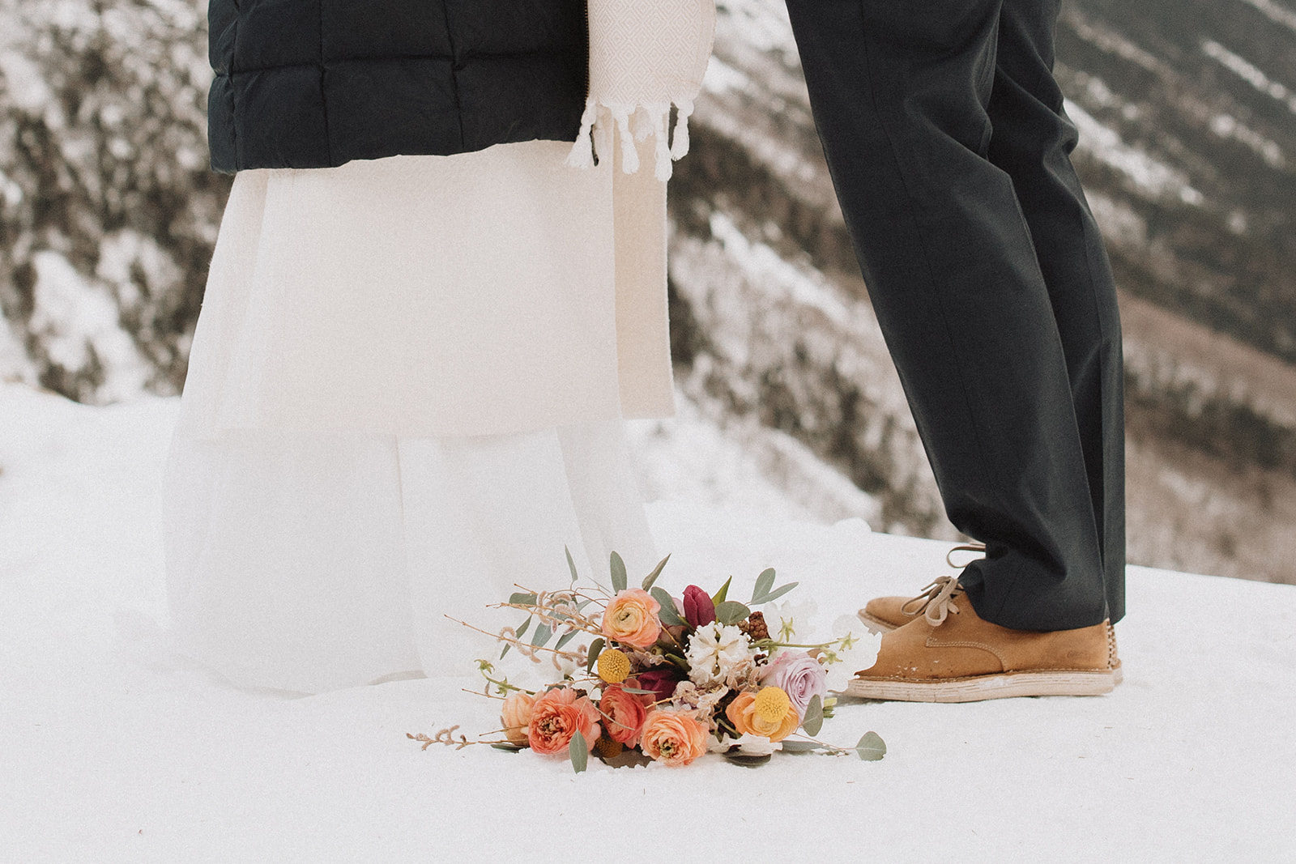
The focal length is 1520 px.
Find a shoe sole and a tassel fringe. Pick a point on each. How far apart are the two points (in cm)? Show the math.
Shoe sole: pixel (988, 687), depth ≈ 165.6 cm
Tassel fringe: pixel (639, 134), depth ≈ 171.1 cm
Offset in the image plane ≈ 72.3 cm
Depth offset = 171.1 − 165.6 = 5.5 cm
Straight-line distance = √(offset in the image plane² + depth offset²) = √(72.3² + 5.5²) = 72.5 cm
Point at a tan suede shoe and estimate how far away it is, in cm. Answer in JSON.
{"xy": [984, 657], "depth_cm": 166.7}
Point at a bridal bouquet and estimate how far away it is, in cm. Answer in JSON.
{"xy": [671, 674], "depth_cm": 153.5}
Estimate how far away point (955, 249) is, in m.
1.596
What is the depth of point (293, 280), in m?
1.718
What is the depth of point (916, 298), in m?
1.620
